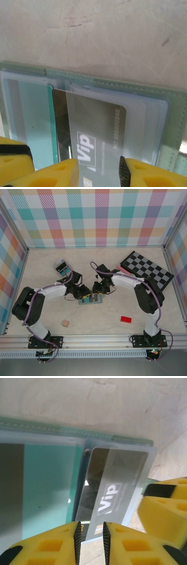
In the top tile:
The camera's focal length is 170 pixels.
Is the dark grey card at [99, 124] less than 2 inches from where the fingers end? yes
